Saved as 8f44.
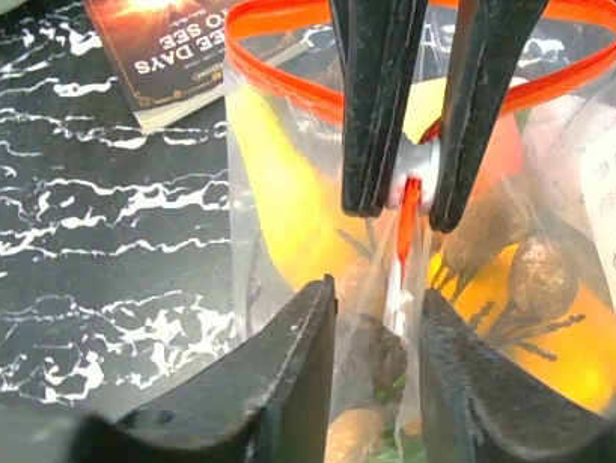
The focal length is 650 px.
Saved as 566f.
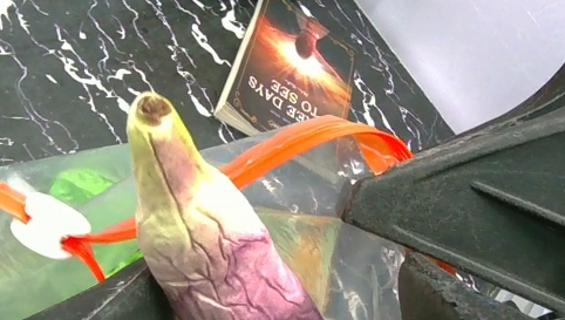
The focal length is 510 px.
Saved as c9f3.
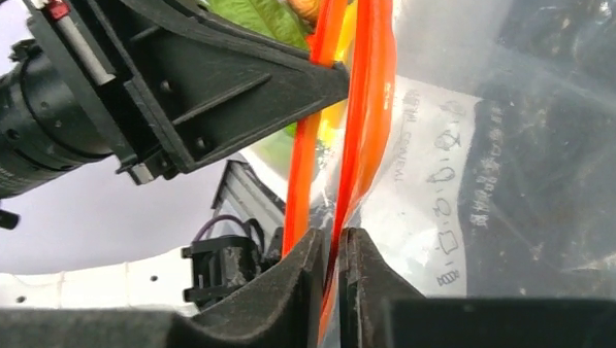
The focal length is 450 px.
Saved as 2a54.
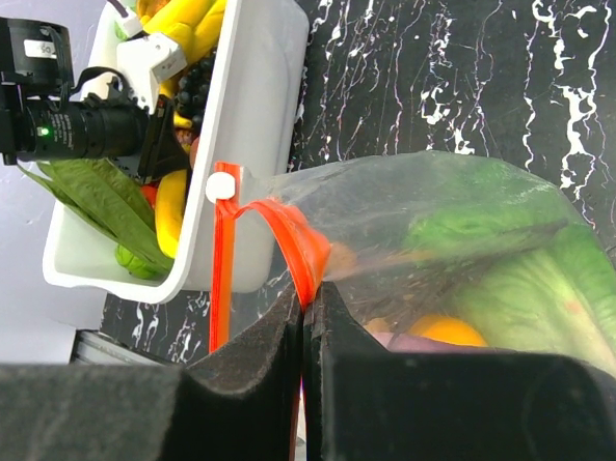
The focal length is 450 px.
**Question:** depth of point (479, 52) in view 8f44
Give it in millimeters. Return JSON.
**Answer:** {"value_mm": 104}

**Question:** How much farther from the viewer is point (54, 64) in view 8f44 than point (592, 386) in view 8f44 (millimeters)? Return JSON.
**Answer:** {"value_mm": 378}

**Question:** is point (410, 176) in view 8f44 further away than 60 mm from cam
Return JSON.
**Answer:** {"value": true}

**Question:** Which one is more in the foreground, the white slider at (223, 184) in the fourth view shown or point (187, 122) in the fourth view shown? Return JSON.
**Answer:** {"value": "white slider at (223, 184) in the fourth view shown"}

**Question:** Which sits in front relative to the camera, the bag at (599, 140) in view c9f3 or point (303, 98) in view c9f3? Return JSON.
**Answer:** {"value": "point (303, 98) in view c9f3"}

